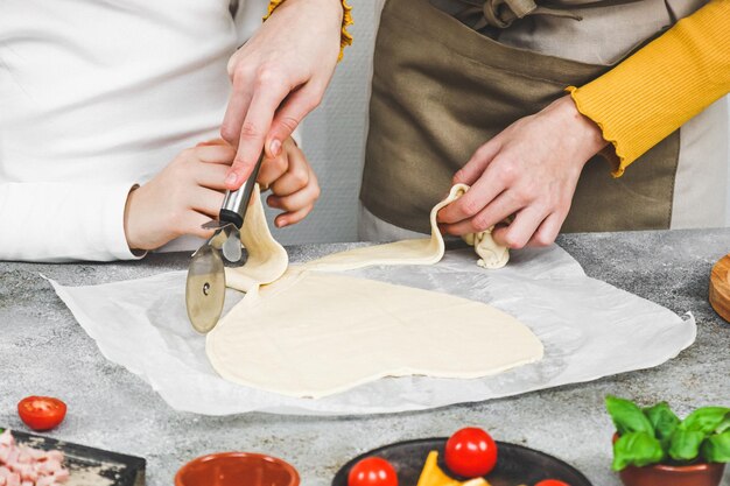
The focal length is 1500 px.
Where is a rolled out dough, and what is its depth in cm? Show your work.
Location: (353, 321)
Opposite edges: (227, 314), (538, 339)
Apparent size = sqrt((538 - 227)**2 + (339 - 314)**2) = 312 px
True size ~ 20.8 cm
Depth = focal length * true size / apparent size = 1500 * 20.8 / 312 = 100.0 cm
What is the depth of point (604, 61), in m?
1.18
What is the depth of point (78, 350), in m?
0.97
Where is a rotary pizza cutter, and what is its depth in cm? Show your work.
Location: (213, 258)
Opposite edges: (192, 325), (262, 153)
Apparent size = sqrt((262 - 192)**2 + (325 - 153)**2) = 186 px
True size ~ 12.4 cm
Depth = focal length * true size / apparent size = 1500 * 12.4 / 186 = 100.0 cm
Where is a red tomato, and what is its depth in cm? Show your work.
Location: (470, 452)
Opposite edges: (444, 452), (496, 453)
Apparent size = sqrt((496 - 444)**2 + (453 - 452)**2) = 52 px
True size ~ 2.7 cm
Depth = focal length * true size / apparent size = 1500 * 2.7 / 52 = 77.9 cm
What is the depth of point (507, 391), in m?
0.92
